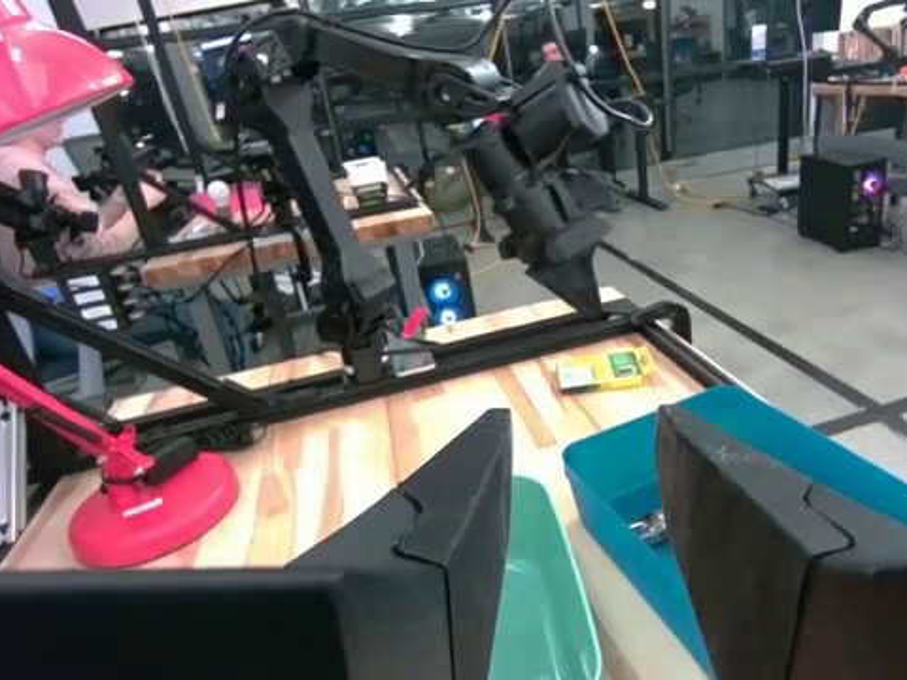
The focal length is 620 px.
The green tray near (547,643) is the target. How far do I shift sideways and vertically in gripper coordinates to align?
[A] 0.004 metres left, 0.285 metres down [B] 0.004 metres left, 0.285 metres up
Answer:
[A] 0.004 metres left, 0.285 metres down
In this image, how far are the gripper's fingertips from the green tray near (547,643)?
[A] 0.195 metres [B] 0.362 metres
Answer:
[B] 0.362 metres
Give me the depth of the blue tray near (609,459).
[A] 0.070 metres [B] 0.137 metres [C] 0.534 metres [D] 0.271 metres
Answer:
[C] 0.534 metres
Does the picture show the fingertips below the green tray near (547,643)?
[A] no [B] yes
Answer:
[A] no
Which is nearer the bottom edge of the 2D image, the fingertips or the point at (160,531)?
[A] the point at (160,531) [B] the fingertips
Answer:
[A] the point at (160,531)
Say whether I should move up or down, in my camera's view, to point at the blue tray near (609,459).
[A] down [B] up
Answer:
[A] down
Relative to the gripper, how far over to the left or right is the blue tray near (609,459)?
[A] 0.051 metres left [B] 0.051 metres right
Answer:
[B] 0.051 metres right
